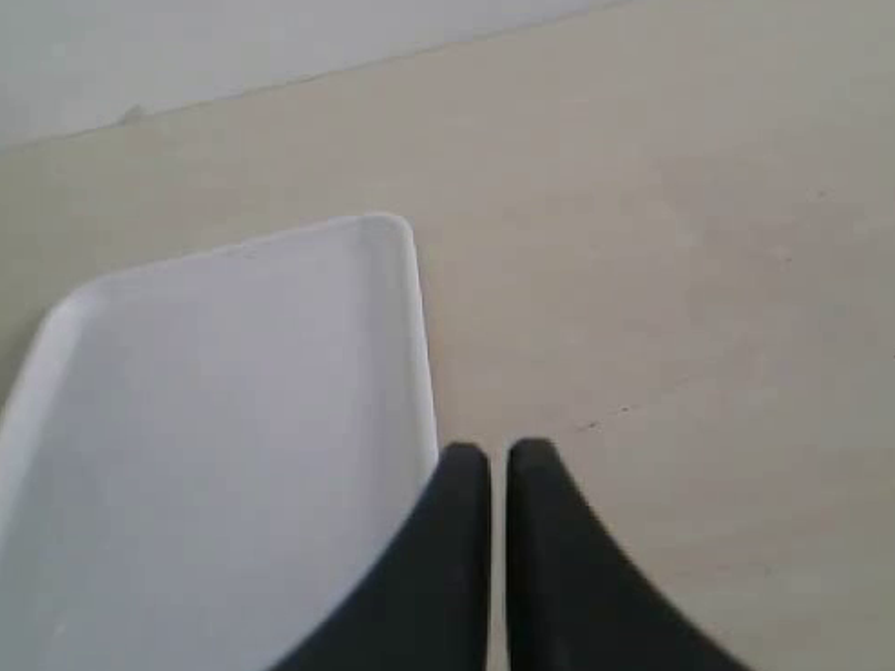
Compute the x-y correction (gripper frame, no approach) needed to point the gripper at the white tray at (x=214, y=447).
118mm left, then 136mm down
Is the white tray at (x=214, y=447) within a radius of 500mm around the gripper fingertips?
yep
